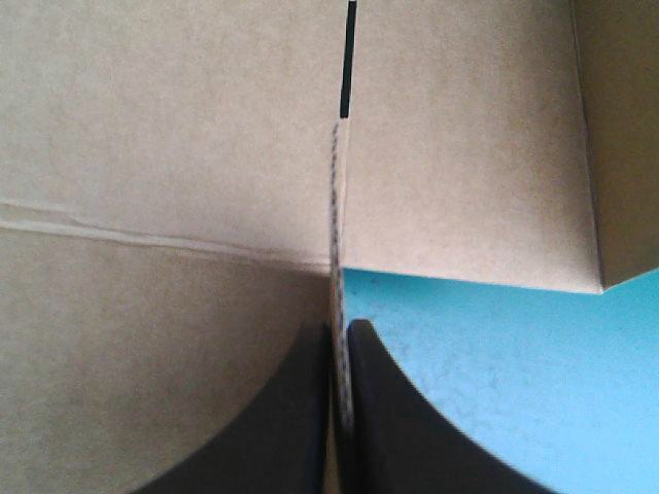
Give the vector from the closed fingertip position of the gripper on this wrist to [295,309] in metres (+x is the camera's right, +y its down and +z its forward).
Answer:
(-0.016, 0.005, 0.099)

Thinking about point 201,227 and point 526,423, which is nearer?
point 201,227

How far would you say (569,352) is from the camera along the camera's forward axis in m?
0.267

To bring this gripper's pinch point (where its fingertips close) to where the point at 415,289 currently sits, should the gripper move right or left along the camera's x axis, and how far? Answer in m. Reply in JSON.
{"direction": "right", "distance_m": 0.040}

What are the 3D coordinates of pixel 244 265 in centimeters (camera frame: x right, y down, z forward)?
(-3.6, 1.8, 21.8)

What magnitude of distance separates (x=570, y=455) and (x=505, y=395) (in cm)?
4.6

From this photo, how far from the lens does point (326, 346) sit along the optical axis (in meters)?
0.105

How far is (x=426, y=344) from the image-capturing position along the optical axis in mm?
240

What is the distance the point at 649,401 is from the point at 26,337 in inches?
11.91

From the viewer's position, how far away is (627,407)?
272 mm

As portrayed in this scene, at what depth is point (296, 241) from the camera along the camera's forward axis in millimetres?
228

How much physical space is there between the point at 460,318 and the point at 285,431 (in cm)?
18.8

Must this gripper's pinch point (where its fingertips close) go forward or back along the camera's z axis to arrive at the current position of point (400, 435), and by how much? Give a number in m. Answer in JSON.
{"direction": "back", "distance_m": 0.049}

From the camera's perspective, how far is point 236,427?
0.250 ft

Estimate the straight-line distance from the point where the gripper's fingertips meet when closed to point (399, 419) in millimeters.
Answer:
45

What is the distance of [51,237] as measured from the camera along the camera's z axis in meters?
0.195

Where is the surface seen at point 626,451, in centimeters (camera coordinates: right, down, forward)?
(15.4, 11.8, 26.5)

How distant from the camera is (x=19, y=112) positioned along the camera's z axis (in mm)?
200

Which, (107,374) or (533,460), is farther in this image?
(533,460)

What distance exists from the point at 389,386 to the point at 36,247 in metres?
0.160

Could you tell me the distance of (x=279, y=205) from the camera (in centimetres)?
22.9

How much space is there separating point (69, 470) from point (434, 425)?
0.159 m

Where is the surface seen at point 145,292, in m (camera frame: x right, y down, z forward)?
(-0.072, 0.028, 0.202)

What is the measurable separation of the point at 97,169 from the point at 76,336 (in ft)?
0.215
